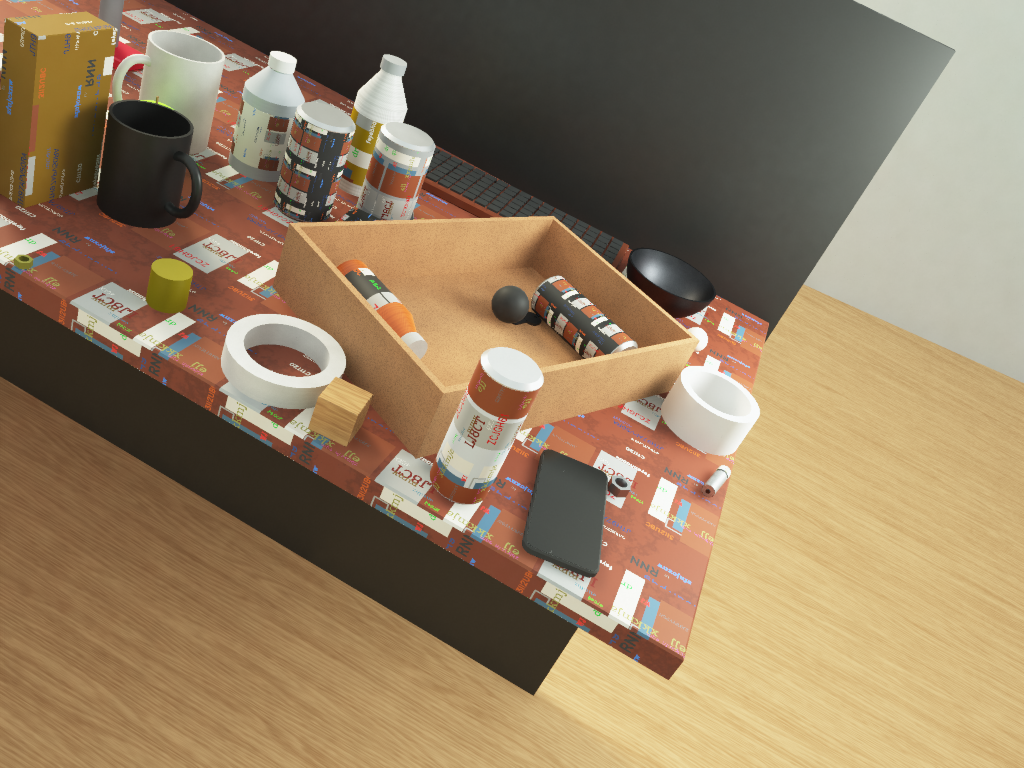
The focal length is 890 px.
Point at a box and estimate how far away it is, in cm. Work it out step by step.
Location: (53, 104)
Opposite edges: (50, 199), (61, 14)
Span in pixels = sqrt((61 - 50)^2 + (199 - 14)^2) = 185 px
Real span: about 17.2 cm
Depth = focal length * real span / span in pixels = 890 * 17.2 / 185 = 82.7 cm
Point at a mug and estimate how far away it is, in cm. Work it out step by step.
Location: (147, 165)
Opposite edges: (145, 227), (161, 105)
Span in pixels = sqrt((161 - 145)^2 + (227 - 105)^2) = 123 px
Real span: about 12.5 cm
Depth = focal length * real span / span in pixels = 890 * 12.5 / 123 = 90.4 cm
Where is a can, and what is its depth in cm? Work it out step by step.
Location: (578, 320)
Opposite edges: (565, 341), (596, 307)
Span in pixels = sqrt((596 - 565)^2 + (341 - 307)^2) = 46 px
Real span: about 5.2 cm
Depth = focal length * real span / span in pixels = 890 * 5.2 / 46 = 100.6 cm
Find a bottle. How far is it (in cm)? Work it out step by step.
Location: (266, 119)
Opposite edges: (246, 176), (287, 54)
Span in pixels = sqrt((287 - 246)^2 + (176 - 54)^2) = 129 px
Real span: about 14.9 cm
Depth = focal length * real span / span in pixels = 890 * 14.9 / 129 = 102.8 cm
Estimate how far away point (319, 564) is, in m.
1.868
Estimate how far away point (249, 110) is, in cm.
102.1
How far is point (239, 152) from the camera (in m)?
1.050
